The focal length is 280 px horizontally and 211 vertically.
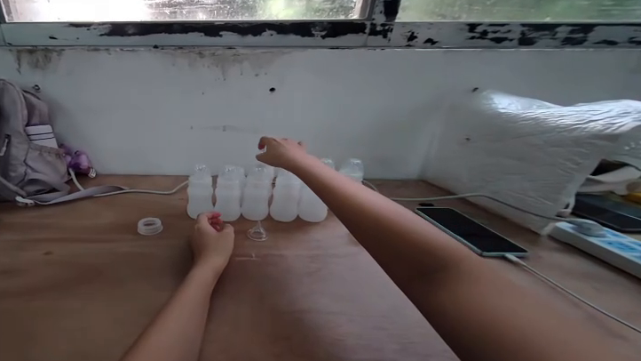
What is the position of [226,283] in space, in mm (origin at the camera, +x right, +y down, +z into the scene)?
(-120, 182, 380)

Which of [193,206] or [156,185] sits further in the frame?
[156,185]

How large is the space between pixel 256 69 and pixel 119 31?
1.105 ft

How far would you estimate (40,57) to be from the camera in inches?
16.47

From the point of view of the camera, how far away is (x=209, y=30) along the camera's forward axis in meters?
0.553

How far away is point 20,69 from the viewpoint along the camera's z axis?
16.28 inches

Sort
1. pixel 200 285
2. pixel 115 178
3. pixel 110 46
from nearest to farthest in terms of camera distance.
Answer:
pixel 200 285, pixel 110 46, pixel 115 178

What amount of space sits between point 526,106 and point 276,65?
1.602 feet

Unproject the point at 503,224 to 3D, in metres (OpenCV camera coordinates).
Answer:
(0.314, 0.103, 0.729)

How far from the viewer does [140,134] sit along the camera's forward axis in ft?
1.958

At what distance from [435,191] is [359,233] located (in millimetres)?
574

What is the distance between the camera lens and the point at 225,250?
1.244 feet

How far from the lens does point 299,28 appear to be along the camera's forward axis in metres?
0.623

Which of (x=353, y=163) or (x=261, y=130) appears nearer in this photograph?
(x=353, y=163)

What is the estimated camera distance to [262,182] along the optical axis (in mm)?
514

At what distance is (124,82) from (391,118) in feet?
2.129

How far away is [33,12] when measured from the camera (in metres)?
1.466

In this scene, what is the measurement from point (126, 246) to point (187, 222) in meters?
0.122

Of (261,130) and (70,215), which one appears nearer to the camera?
(70,215)

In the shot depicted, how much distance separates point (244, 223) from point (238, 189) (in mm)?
89

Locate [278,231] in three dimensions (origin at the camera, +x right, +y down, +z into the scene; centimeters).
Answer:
(-7.3, 12.1, 52.8)

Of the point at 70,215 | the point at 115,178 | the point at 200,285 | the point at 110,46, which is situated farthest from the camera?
the point at 115,178

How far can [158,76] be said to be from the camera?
52.9cm
